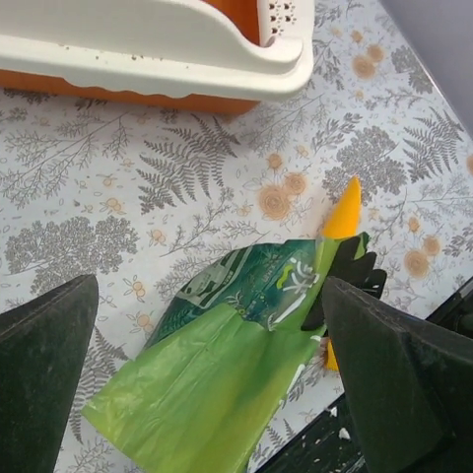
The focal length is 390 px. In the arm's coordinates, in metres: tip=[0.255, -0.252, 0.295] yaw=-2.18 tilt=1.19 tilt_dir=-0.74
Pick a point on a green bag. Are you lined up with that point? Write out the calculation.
Green bag: pixel (189, 408)
Where the gripper would land, going straight down: (130, 329)
Offset right in the picture ≈ 0.023 m
Offset up in the picture ≈ -0.058 m
Picture right, in the arm's axes = (cos(yaw), sin(yaw)) = (cos(-2.18), sin(-2.18)) = (-0.572, -0.820)
Picture up, in the arm's axes = (-sin(yaw), cos(yaw)) = (0.820, -0.572)
Move = offset right · picture right + offset up · picture up = 0.023 · (-0.572, -0.820) + (-0.058) · (0.820, -0.572) = (-0.061, 0.014) m
New position = tip + move = (0.255, -0.252) + (-0.061, 0.014) = (0.194, -0.238) m
Length of the move = √((-0.061)² + 0.014²) = 0.063 m
Lined up (within 0.02 m)? 0.063 ≥ 0.02, so no
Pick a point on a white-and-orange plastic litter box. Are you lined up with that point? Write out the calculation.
White-and-orange plastic litter box: pixel (223, 56)
Where the gripper would land, going straight down: (130, 329)
Offset right in the picture ≈ 0.053 m
Offset up in the picture ≈ 0.243 m
Picture right, in the arm's axes = (cos(yaw), sin(yaw)) = (cos(-2.18), sin(-2.18)) = (-0.572, -0.820)
Picture up, in the arm's axes = (-sin(yaw), cos(yaw)) = (0.820, -0.572)
Move = offset right · picture right + offset up · picture up = 0.053 · (-0.572, -0.820) + 0.243 · (0.820, -0.572) = (0.169, -0.182) m
New position = tip + move = (0.255, -0.252) + (0.169, -0.182) = (0.424, -0.434) m
Length of the move = √(0.169² + (-0.182)²) = 0.248 m
Lined up (within 0.02 m)? 0.248 ≥ 0.02, so no
